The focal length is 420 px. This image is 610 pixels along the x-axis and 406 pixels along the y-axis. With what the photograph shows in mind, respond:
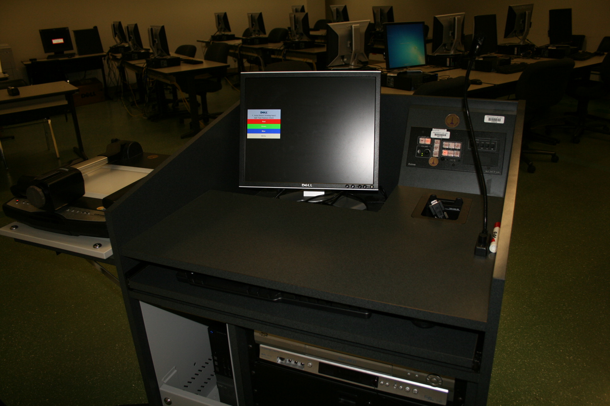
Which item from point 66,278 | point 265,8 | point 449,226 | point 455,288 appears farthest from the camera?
point 265,8

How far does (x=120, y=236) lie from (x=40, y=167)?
375cm

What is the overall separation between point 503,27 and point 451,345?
711 cm

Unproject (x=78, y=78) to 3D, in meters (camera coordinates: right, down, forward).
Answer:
(-3.92, -2.15, 7.21)

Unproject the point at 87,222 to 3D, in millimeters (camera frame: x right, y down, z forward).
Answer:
(-605, 53, 1157)

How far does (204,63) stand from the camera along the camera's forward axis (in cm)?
490

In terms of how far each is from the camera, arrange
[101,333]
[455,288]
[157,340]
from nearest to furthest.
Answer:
[455,288] < [157,340] < [101,333]

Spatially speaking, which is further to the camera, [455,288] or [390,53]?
[390,53]

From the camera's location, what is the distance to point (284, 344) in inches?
42.8

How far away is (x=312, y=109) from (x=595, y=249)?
205cm

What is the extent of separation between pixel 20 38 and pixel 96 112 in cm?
197

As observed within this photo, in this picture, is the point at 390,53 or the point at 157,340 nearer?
the point at 157,340

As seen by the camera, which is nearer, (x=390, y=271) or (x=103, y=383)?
(x=390, y=271)

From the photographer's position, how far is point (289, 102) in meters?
1.32

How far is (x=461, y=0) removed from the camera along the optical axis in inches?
273

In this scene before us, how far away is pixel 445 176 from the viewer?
4.24 ft

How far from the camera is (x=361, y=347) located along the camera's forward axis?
2.93 ft

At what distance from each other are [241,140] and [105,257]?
1.75ft

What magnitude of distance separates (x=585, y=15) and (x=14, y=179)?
23.1ft

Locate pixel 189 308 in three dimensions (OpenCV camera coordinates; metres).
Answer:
(-0.29, 0.27, 1.05)

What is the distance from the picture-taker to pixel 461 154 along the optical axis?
4.17 ft

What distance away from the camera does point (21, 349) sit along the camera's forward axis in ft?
6.08

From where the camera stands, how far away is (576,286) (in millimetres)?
2086
